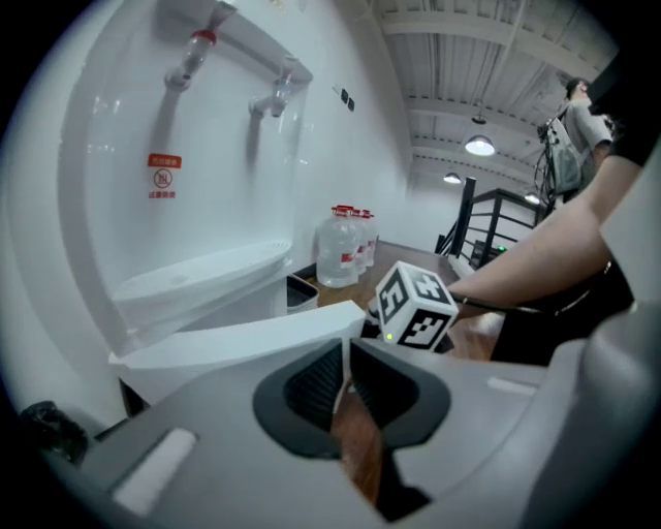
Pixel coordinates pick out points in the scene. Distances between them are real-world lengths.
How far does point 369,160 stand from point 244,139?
5.220 ft

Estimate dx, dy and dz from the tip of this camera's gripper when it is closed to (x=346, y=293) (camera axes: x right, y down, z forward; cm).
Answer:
(6.8, 14.0, 80.5)

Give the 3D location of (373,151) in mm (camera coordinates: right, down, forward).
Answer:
(418, -1169, 1415)

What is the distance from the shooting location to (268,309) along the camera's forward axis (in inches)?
12.18

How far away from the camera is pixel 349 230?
0.898 metres

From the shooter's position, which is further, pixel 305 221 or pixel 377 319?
pixel 305 221

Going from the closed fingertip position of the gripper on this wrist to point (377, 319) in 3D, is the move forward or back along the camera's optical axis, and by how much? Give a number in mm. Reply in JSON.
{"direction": "forward", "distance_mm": 104}

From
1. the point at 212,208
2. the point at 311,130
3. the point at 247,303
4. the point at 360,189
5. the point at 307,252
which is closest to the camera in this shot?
the point at 212,208

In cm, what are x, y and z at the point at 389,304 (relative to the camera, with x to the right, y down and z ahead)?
(6.4, 4.9, 16.7)

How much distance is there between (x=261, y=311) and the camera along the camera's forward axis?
0.297 m

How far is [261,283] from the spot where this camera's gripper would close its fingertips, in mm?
152

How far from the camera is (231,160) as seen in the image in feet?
0.478

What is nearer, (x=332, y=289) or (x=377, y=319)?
(x=377, y=319)

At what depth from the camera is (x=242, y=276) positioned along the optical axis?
152 mm

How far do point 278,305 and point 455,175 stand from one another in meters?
4.907

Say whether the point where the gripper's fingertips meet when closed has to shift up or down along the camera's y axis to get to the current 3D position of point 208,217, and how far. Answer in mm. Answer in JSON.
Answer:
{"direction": "up", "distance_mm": 104}

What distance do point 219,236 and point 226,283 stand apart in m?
0.068

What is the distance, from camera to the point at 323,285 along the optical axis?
0.951 m

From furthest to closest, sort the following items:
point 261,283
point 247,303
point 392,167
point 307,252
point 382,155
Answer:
point 392,167
point 382,155
point 307,252
point 247,303
point 261,283

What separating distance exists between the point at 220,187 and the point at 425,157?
5272 mm

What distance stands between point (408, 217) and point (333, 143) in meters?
3.819

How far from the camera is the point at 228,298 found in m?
0.160

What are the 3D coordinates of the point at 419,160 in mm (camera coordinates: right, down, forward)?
(2467, -2904, 3661)

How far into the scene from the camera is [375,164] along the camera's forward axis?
5.070ft

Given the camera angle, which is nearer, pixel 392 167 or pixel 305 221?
pixel 305 221

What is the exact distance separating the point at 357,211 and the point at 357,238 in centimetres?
28.2

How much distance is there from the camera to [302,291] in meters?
0.623
